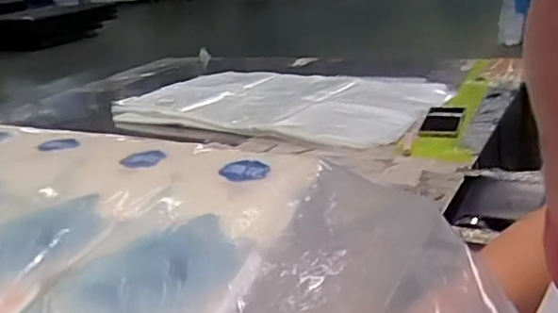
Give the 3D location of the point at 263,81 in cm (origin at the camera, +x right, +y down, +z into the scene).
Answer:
(-4.7, -22.4, 168.4)

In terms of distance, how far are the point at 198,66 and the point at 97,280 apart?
198.6 cm

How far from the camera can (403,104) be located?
4.463 ft

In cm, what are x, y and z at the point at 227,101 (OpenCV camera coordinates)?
(-13.8, -14.8, 151.2)

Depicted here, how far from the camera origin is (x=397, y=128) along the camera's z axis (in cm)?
119.1

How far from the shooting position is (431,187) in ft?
3.02

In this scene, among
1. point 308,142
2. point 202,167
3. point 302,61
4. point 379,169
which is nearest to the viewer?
point 202,167

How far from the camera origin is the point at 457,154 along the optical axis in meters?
1.05

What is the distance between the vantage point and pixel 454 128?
1.15m

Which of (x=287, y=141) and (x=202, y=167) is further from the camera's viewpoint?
(x=287, y=141)

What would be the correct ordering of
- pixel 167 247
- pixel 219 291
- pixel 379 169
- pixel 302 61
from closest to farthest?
pixel 219 291 < pixel 167 247 < pixel 379 169 < pixel 302 61

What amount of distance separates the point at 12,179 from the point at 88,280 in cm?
17.9

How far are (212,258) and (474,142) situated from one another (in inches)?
36.52

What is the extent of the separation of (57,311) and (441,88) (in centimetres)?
134.7

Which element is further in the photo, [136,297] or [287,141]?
[287,141]

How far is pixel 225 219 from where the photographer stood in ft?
1.03

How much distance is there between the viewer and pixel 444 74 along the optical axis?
5.177ft

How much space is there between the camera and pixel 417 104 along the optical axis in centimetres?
135.2

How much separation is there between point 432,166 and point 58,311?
2.784ft

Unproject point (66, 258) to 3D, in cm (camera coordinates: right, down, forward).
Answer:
(-10.9, 5.2, 28.8)

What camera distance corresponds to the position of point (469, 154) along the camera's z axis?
1.05m

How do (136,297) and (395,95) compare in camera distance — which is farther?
(395,95)

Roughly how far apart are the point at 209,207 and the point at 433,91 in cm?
120.8
